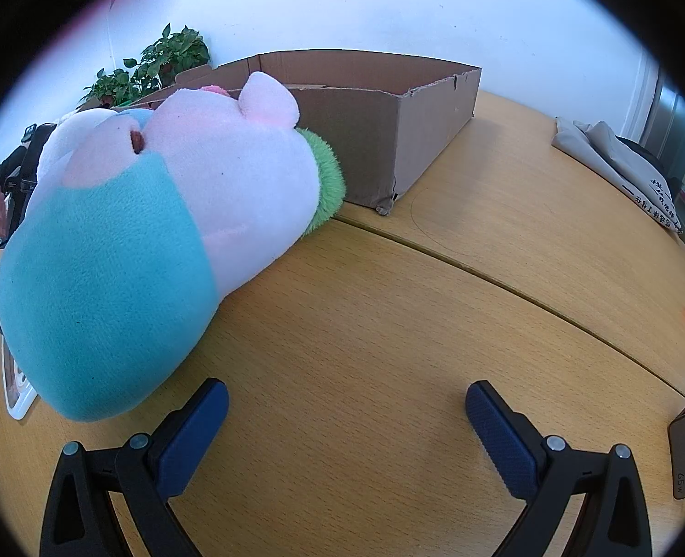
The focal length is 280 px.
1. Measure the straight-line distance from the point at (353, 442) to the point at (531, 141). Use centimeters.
47.5 centimeters.
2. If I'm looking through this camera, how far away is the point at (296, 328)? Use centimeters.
13.7 centimeters.
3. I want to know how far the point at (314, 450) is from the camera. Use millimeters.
100 millimeters.
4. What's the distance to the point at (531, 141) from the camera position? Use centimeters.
33.6 centimeters.
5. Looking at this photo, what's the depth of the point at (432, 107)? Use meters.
0.174 meters.
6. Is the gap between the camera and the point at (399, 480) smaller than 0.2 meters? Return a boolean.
True
